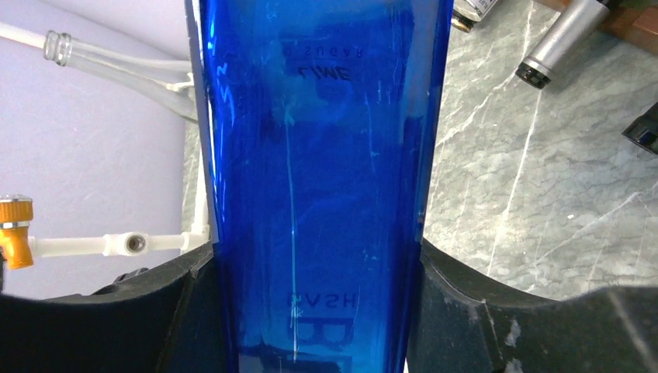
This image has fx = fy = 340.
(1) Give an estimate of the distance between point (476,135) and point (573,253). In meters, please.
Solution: 0.136
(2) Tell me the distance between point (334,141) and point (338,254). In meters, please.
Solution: 0.032
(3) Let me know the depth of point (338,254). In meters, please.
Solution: 0.096
